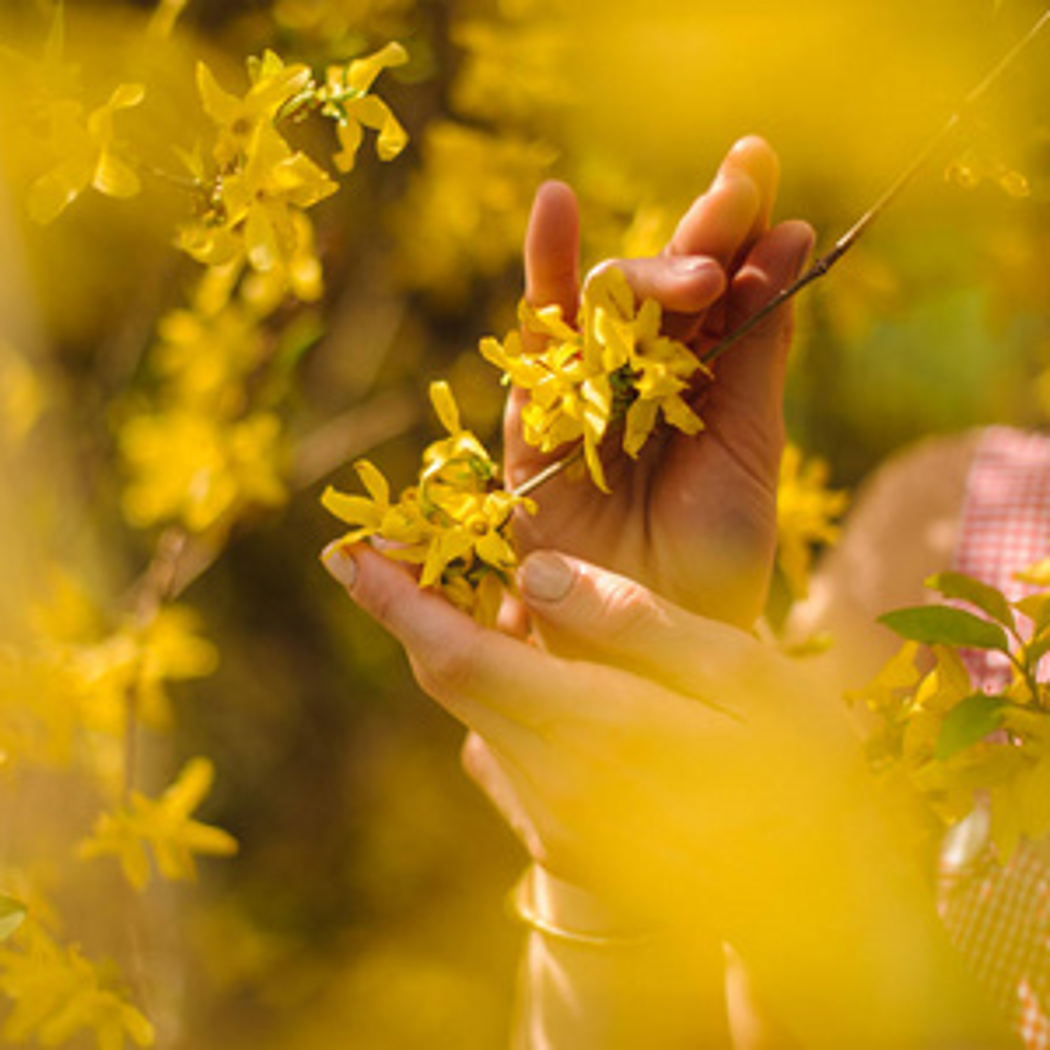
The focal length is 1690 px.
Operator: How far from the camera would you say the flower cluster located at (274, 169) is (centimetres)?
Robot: 43.3 centimetres
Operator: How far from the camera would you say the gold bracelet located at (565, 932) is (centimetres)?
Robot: 58.0 centimetres
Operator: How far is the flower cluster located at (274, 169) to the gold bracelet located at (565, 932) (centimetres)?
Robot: 28.7 centimetres
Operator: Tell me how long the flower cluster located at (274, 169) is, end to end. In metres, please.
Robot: 0.076 metres
